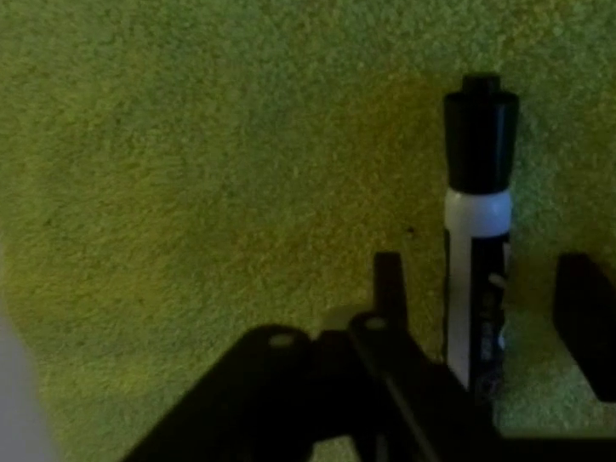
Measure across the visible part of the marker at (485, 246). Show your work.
True size ≈ 1.6 cm
Endpoints: (445, 246), (509, 247)
Apparent size = √((509 - 445)² + (247 - 246)²) = 64 px
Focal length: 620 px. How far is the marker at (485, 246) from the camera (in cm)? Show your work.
Distance from the camera = focal length · true size / apparent size = 620 · 1.6 / 64 = 15.5 cm
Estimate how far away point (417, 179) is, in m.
0.173
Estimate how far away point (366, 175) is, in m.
0.177
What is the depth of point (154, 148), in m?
0.196
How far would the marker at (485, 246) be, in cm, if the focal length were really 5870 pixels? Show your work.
Distance from the camera = focal length · true size / apparent size = 5870 · 1.6 / 64 = 146.8 cm
